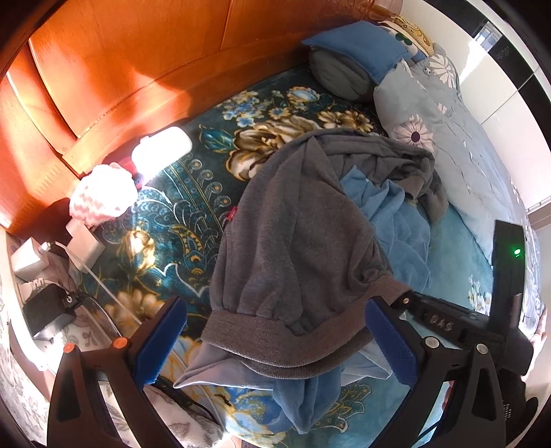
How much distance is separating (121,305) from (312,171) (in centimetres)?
32.7

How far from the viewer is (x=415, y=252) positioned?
0.967ft

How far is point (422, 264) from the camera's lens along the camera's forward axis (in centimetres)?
29.5

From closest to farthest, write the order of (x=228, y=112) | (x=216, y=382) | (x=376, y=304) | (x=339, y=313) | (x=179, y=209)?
1. (x=376, y=304)
2. (x=216, y=382)
3. (x=339, y=313)
4. (x=179, y=209)
5. (x=228, y=112)

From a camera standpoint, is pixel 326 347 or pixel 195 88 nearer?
pixel 326 347

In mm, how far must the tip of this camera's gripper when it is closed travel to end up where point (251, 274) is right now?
81

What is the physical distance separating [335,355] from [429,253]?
32.5cm

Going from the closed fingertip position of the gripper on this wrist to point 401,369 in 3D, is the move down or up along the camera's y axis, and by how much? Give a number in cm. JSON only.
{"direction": "down", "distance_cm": 1.8}

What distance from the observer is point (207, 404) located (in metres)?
0.198

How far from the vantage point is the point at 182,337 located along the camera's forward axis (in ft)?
0.723

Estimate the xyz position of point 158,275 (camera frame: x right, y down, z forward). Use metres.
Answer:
(-0.147, 0.051, 0.236)

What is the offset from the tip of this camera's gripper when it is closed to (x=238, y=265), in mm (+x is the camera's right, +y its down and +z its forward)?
(-36, -4, 80)

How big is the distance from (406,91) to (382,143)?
0.616 ft

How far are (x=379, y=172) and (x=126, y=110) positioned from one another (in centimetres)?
43.3

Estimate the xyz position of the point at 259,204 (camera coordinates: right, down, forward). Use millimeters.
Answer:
(-17, -36, 248)

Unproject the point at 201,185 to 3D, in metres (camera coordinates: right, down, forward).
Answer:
(-0.106, -0.074, 0.290)

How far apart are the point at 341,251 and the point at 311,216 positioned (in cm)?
5.9

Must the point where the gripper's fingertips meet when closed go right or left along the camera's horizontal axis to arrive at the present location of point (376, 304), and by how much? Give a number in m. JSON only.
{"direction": "right", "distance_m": 0.053}

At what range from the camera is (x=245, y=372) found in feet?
0.582

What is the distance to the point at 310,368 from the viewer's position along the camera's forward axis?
17.2 cm

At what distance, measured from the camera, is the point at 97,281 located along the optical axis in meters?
0.208

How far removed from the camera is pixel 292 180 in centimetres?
28.5

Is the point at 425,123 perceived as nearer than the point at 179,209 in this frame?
No

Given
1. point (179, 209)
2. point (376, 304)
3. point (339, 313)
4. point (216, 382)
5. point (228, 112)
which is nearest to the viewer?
point (376, 304)

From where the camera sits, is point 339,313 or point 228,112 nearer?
point 339,313

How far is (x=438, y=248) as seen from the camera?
0.359m

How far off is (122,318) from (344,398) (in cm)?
33.4
